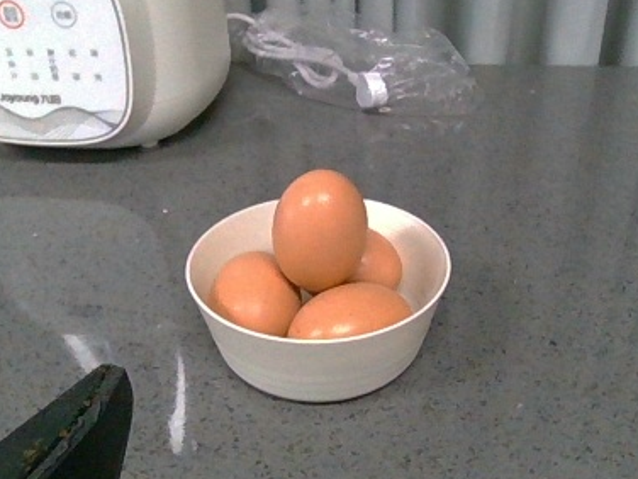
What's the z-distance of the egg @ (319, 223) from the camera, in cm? 28.6 centimetres
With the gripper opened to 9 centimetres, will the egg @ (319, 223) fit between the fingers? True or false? true
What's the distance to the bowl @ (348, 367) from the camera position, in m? 0.277 metres
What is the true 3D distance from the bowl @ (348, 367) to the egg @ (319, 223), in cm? 6.1 centimetres
